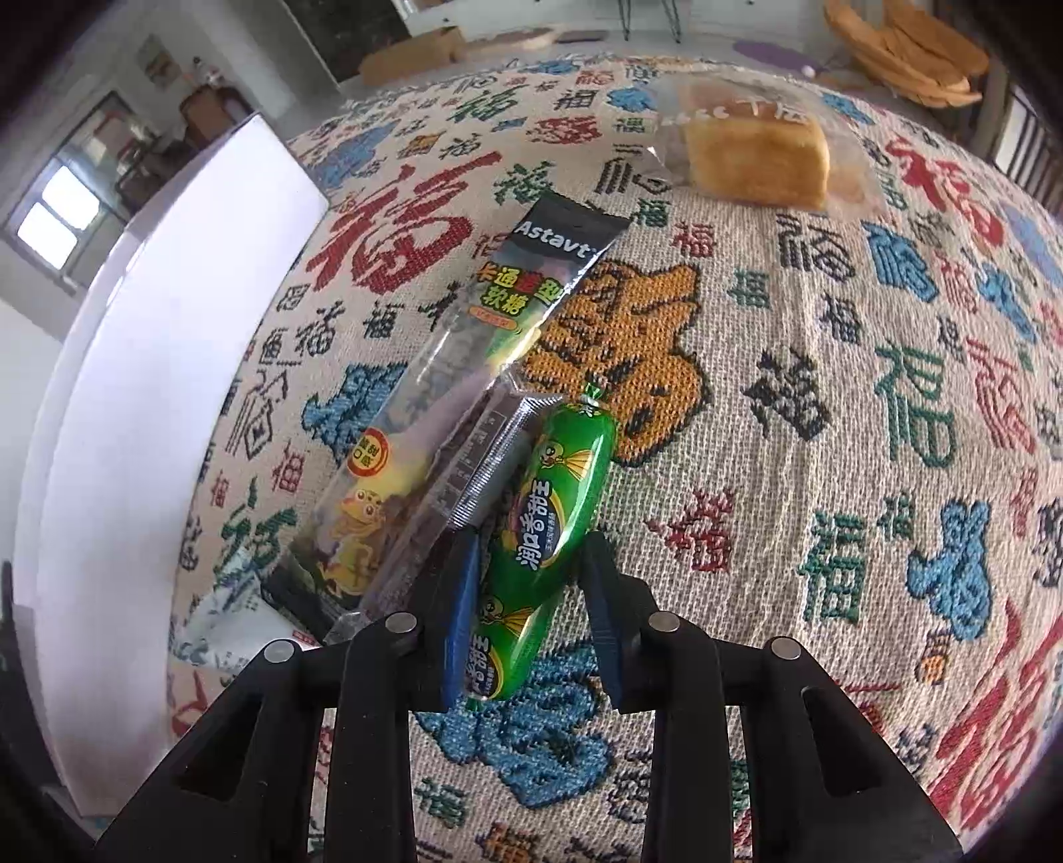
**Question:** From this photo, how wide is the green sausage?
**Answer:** 2.0 centimeters

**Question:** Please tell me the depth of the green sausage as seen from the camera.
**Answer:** 11.1 centimeters

